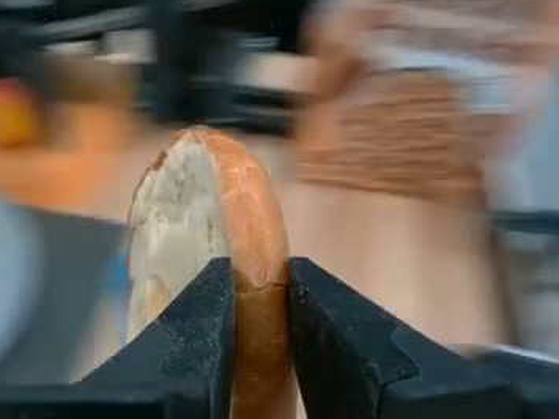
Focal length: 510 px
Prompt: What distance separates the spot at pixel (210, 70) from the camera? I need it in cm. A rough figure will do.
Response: 61 cm

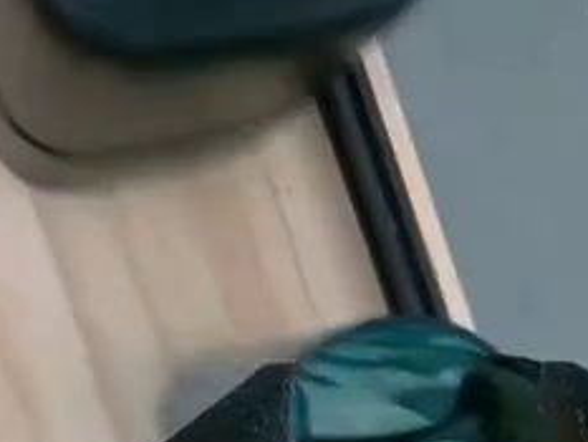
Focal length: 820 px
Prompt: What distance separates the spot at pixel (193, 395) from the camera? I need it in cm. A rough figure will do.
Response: 36 cm

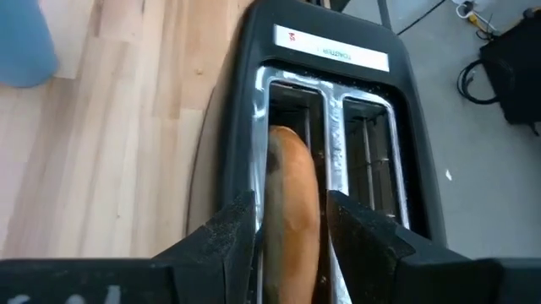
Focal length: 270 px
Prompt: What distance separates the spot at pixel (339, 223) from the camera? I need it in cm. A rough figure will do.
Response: 9 cm

